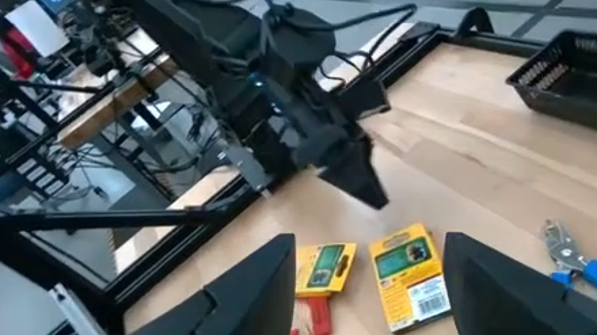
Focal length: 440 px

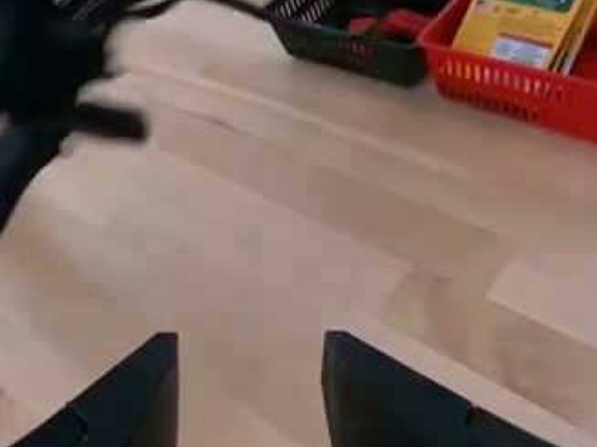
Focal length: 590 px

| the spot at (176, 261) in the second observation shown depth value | 17.6 inches. |
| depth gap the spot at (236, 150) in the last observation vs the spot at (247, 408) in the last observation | 6.0 inches. |
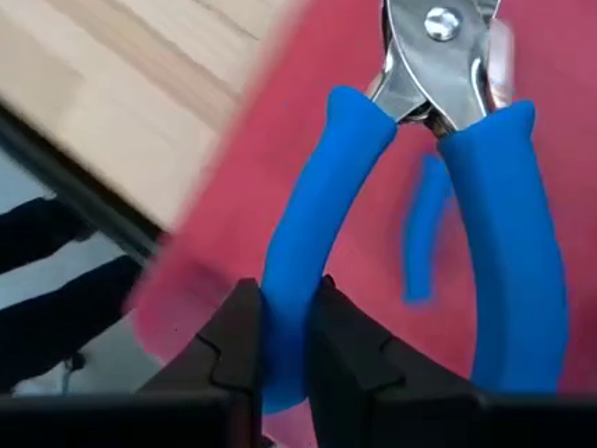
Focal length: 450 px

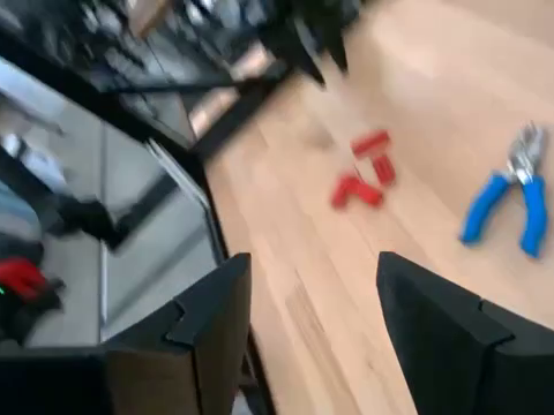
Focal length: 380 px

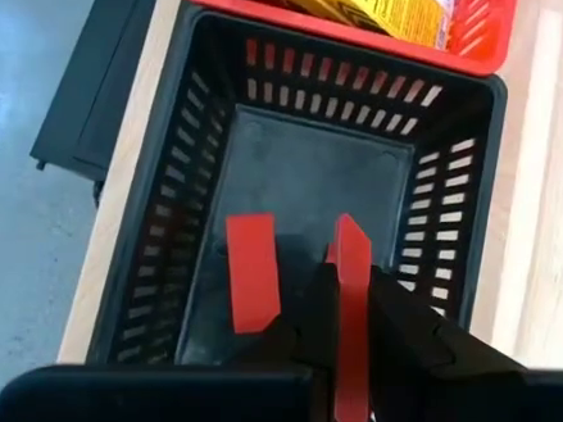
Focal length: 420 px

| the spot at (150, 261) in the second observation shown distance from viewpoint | 17.7 inches. |
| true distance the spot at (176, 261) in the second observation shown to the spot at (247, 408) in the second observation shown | 5.3 inches. |
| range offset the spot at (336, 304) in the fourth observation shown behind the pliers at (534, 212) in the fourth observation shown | 4.3 inches. |
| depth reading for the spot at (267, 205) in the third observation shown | 10.1 inches. |
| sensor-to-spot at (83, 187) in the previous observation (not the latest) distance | 151.8 inches. |
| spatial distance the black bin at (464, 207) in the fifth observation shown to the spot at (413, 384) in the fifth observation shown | 3.8 inches. |
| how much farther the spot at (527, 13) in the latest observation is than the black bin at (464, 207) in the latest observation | 2.3 inches. |
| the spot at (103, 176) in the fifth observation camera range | 22.0 inches. |
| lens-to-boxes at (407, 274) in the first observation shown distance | 18.3 inches. |
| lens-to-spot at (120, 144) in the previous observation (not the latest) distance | 147.5 inches. |
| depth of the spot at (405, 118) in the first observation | 27.1 inches. |
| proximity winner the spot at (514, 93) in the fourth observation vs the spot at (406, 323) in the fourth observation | The spot at (406, 323) in the fourth observation. |
